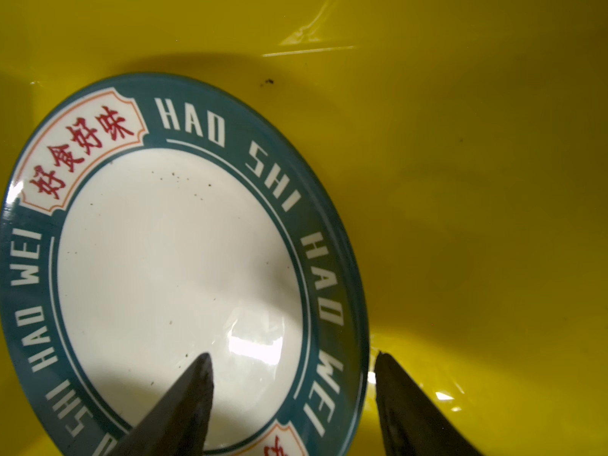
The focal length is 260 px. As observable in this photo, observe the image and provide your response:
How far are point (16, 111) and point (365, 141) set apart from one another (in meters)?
0.181

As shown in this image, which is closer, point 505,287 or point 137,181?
point 505,287

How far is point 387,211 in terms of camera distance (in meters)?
0.107

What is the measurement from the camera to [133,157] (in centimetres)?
11.9

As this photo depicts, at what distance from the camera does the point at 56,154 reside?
12.1 cm

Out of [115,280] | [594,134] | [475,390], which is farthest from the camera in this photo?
[115,280]

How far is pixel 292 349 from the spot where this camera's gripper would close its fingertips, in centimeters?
1.7

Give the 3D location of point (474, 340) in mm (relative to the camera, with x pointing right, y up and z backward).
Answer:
(68, -42, -106)

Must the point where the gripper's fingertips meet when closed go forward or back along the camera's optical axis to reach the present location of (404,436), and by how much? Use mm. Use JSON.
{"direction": "back", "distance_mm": 19}

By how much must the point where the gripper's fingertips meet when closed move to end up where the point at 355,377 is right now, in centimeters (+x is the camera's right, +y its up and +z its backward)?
(2.3, -0.2, 0.1)

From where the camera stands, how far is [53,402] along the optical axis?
140 millimetres

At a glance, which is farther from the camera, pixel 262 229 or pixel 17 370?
pixel 17 370

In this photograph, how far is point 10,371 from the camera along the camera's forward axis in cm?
13.8

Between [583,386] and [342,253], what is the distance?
10.1 centimetres

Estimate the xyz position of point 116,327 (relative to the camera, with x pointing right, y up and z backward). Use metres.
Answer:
(-0.103, -0.051, -0.138)

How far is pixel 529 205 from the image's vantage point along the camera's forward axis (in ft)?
0.311

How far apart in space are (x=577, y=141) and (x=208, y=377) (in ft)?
0.466

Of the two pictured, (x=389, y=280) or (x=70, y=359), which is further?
(x=70, y=359)

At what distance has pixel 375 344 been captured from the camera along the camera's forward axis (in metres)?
0.115

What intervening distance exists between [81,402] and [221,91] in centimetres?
17.7

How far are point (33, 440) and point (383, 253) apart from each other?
0.724 ft

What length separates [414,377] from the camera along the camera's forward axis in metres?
0.113

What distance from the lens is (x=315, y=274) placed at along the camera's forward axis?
9.9 centimetres

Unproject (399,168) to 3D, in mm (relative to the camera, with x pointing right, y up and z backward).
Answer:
(38, 23, -103)

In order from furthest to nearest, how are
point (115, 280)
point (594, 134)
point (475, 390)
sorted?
1. point (115, 280)
2. point (475, 390)
3. point (594, 134)

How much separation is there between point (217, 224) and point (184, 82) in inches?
2.13

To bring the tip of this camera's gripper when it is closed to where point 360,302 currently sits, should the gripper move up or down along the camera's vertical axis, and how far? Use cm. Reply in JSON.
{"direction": "up", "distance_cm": 2.4}
